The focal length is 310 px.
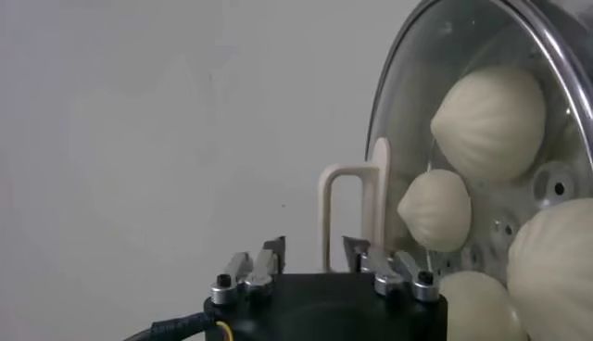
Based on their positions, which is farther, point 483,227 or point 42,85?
point 42,85

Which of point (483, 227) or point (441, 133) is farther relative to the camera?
point (483, 227)

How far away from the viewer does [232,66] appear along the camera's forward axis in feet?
1.741

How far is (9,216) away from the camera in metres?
0.567

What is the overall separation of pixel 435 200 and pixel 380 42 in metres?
0.363

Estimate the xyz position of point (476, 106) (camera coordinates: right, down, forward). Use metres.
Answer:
(0.121, -0.046, 0.206)

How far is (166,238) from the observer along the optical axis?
22.32 inches

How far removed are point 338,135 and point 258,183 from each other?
0.167m

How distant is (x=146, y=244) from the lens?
22.38 inches

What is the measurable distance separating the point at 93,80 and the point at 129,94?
2.74 inches

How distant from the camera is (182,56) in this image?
0.532 meters

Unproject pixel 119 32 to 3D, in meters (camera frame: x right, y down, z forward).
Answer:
(-0.317, -0.248, 0.532)

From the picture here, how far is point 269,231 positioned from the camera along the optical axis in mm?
564

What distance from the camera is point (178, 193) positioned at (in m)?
0.557

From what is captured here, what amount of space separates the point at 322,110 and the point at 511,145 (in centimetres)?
36.7

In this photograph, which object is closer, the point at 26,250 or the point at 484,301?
the point at 484,301

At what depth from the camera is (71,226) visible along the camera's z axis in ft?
1.860
